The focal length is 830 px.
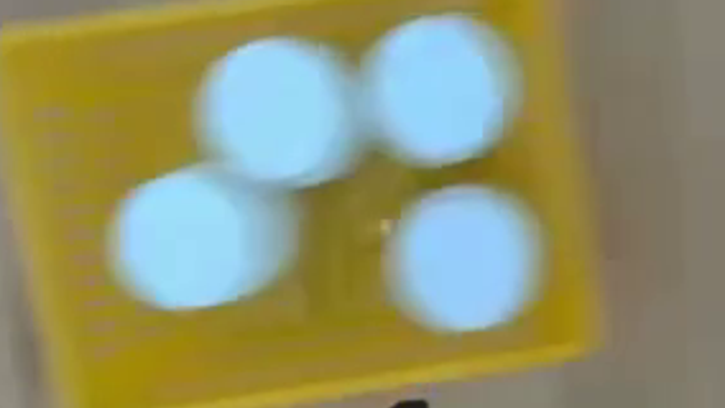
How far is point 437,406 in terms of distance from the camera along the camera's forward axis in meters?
0.293

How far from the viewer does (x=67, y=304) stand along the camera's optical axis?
258 millimetres

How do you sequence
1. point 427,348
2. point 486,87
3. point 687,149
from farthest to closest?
point 687,149, point 427,348, point 486,87

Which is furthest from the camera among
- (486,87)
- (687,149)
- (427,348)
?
(687,149)

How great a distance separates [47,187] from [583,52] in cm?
17.2

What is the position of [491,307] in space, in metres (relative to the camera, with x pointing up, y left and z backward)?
(-0.028, -0.035, -0.219)

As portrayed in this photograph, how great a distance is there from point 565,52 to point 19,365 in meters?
0.219

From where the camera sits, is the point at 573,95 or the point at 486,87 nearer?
the point at 486,87

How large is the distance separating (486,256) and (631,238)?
8.8 cm

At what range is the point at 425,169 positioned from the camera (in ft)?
0.935

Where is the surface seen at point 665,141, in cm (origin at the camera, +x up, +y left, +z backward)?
(2.3, -10.5, -27.8)

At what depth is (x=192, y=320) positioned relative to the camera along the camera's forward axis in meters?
0.275

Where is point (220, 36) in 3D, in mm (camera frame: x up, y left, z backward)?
(48, 39, -258)

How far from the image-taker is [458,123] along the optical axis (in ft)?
0.716

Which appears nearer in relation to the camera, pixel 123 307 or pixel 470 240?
pixel 470 240

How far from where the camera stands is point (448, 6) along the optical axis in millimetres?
242

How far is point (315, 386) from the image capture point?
246 mm

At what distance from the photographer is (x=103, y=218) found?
0.904ft

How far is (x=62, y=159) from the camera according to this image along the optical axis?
0.872 feet

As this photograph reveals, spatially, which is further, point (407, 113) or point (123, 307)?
point (123, 307)

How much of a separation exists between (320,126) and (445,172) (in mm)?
69

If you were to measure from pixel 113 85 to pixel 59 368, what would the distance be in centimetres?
8.8
